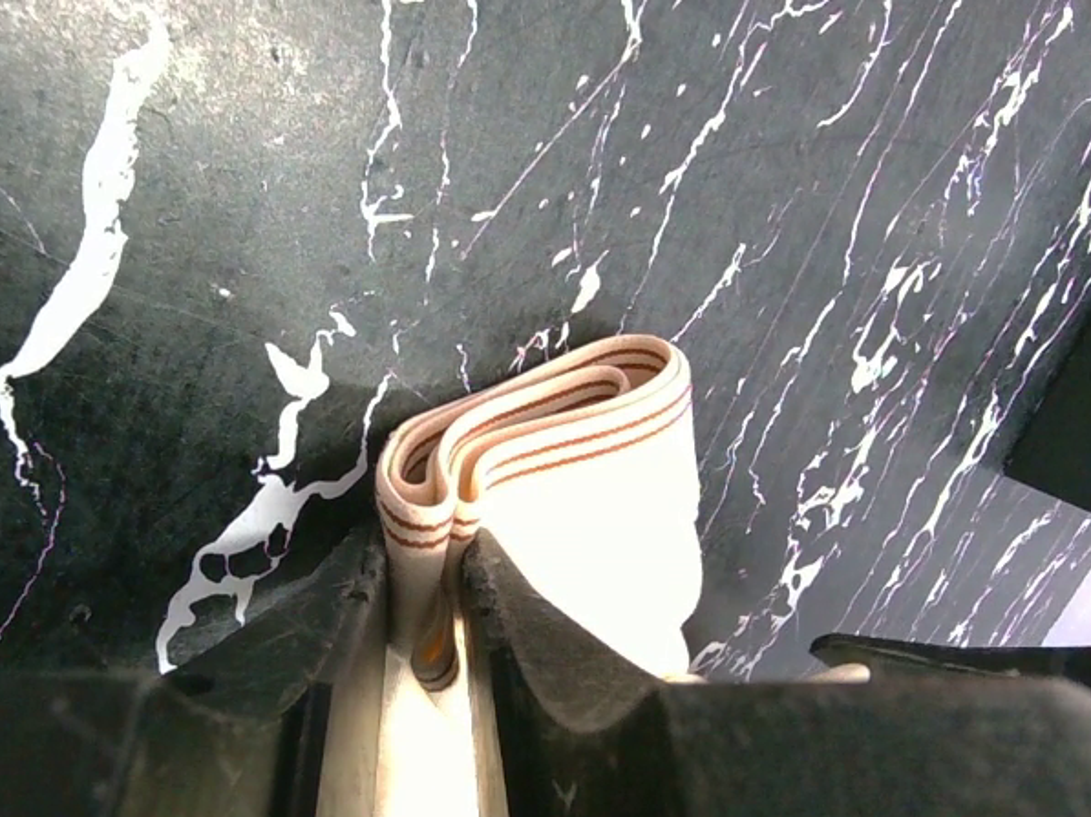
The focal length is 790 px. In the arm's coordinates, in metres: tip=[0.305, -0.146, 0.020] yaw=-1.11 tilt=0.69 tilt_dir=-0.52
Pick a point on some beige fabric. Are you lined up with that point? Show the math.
Beige fabric: at (554, 461)
Going straight down, the gripper lands at: (400, 520)
Gap right in the image ~ 0.024 m
Gap up in the image ~ 0.014 m
Image right, in the arm's axes = (cos(yaw), sin(yaw)) = (cos(-1.11), sin(-1.11)) = (0.445, -0.896)
Image up, in the arm's axes = (-sin(yaw), cos(yaw)) = (0.896, 0.445)
Move = gap right * image right + gap up * image up = 0.024 * (0.445, -0.896) + 0.014 * (0.896, 0.445) = (0.023, -0.015) m
Goal = tip + move = (0.305, -0.146) + (0.023, -0.015) = (0.328, -0.161) m
Distance to move = sqrt(0.023**2 + (-0.015)**2) = 0.027 m
Lined up (within 0.02 m)? 0.027 >= 0.02, so no
